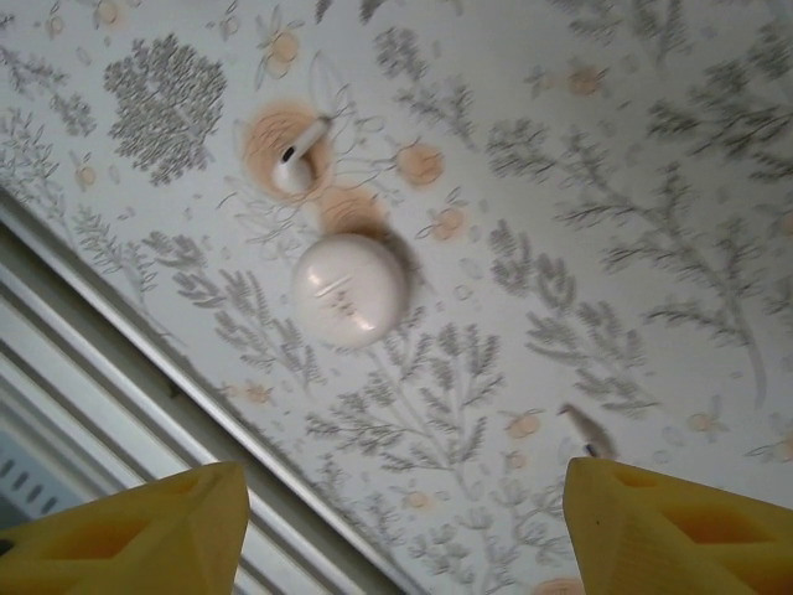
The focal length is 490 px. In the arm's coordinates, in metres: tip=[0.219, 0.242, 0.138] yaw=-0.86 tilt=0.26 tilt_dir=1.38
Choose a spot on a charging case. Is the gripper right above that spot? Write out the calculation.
Charging case: pixel (351, 290)
Where the gripper would land: (448, 311)
Error right in the picture ≈ -0.039 m
Error up in the picture ≈ 0.013 m
Picture right, in the arm's axes = (cos(yaw), sin(yaw)) = (cos(-0.86), sin(-0.86)) = (0.652, -0.758)
Picture up, in the arm's axes = (-sin(yaw), cos(yaw)) = (0.758, 0.652)
Move = error right × picture right + error up × picture up = -0.039 × (0.652, -0.758) + 0.013 × (0.758, 0.652) = (-0.016, 0.038) m
New position = tip + move = (0.219, 0.242) + (-0.016, 0.038) = (0.203, 0.280) m
Distance to move = √((-0.016)² + 0.038²) = 0.041 m
Lined up (within 0.02 m)? 0.041 ≥ 0.02, so no
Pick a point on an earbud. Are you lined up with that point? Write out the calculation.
Earbud: pixel (297, 156)
Where the gripper would land: (448, 311)
Error right in the picture ≈ -0.061 m
Error up in the picture ≈ 0.067 m
Picture right, in the arm's axes = (cos(yaw), sin(yaw)) = (cos(-0.86), sin(-0.86)) = (0.652, -0.758)
Picture up, in the arm's axes = (-sin(yaw), cos(yaw)) = (0.758, 0.652)
Move = error right × picture right + error up × picture up = -0.061 × (0.652, -0.758) + 0.067 × (0.758, 0.652) = (0.011, 0.090) m
New position = tip + move = (0.219, 0.242) + (0.011, 0.090) = (0.230, 0.332) m
Distance to move = √(0.011² + 0.090²) = 0.091 m
Lined up (within 0.02 m)? 0.091 ≥ 0.02, so no
